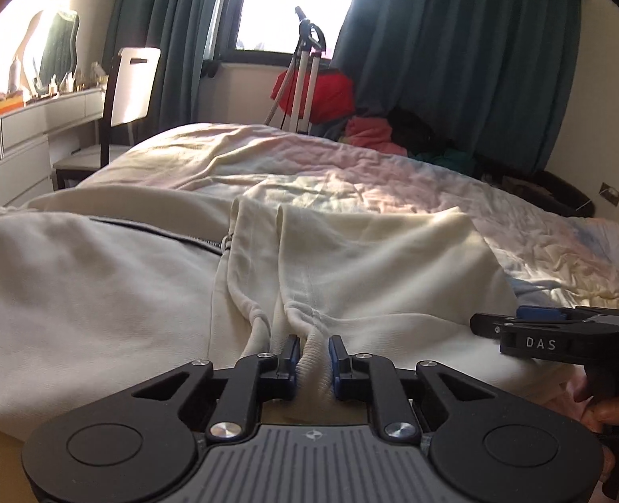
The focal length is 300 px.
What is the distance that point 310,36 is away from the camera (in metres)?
1.040

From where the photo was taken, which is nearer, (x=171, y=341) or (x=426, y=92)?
(x=171, y=341)

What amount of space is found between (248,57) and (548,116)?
79.84 inches

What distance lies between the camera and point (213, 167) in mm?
478

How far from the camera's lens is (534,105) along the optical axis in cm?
139.1

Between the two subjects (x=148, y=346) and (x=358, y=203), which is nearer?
(x=148, y=346)

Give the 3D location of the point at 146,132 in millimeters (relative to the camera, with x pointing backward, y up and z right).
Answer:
(-1678, 816, -1087)

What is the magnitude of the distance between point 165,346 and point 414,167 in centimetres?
73.0

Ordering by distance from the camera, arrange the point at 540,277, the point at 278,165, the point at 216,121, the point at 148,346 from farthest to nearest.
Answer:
the point at 216,121, the point at 278,165, the point at 540,277, the point at 148,346

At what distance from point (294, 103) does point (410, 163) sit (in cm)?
74.0

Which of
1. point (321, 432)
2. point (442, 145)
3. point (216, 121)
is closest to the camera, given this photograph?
point (321, 432)

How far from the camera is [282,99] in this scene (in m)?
1.376

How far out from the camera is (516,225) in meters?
0.615

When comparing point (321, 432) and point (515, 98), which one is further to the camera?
point (515, 98)

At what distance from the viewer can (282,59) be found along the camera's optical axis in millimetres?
1598

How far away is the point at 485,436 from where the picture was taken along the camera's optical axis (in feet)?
0.164

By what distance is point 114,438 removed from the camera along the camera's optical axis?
47 mm

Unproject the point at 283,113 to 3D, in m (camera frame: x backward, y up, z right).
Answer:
(-1.454, 0.728, -0.138)

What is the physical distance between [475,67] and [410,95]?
19.27 inches

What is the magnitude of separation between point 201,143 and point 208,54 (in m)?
1.555

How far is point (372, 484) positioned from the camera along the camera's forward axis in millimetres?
42

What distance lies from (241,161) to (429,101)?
59.53 inches

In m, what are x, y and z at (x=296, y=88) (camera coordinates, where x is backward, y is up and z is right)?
(-1.188, 0.724, -0.061)
